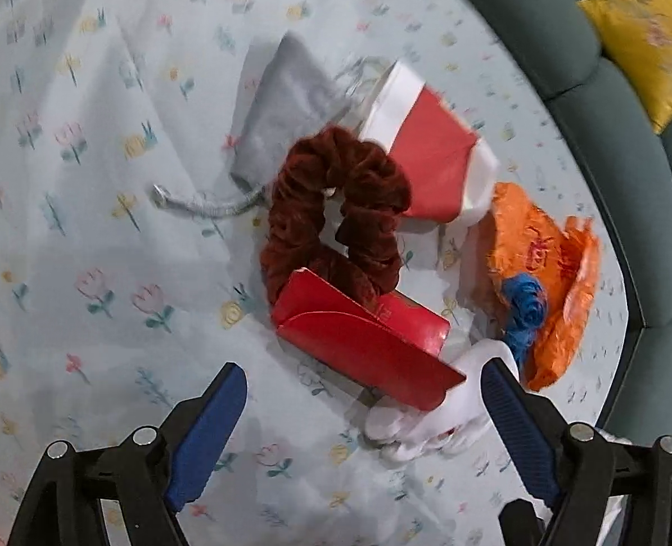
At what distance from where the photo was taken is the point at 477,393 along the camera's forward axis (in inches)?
7.10

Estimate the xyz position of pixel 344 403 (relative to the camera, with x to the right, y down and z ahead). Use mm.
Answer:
(4, 72, 182)

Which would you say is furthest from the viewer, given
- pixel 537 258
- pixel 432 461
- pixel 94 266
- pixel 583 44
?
pixel 583 44

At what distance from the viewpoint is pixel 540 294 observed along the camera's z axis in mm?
191

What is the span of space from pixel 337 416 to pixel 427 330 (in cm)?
7.0

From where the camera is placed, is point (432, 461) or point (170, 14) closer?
point (170, 14)

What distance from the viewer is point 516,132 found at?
263 mm

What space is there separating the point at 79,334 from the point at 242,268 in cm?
9.1

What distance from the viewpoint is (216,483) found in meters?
0.150

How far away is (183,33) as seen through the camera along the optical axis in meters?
0.156

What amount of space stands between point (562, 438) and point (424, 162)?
0.149m

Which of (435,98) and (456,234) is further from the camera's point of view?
(456,234)

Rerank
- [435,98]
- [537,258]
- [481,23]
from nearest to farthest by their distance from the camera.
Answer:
[435,98]
[537,258]
[481,23]

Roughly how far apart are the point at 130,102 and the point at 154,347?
0.127 metres

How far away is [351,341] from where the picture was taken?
0.484ft

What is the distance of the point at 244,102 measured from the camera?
0.562 feet

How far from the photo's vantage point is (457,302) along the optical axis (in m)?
0.218

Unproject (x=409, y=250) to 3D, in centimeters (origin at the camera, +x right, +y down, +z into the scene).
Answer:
(4.4, -1.4, 20.6)

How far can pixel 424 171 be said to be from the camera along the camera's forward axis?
175 mm

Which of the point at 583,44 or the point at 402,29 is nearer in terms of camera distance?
the point at 402,29

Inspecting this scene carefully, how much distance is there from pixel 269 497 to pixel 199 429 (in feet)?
0.376

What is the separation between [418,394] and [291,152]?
12.9 centimetres

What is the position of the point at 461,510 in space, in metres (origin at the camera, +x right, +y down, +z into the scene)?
(0.094, 0.187, 0.212)
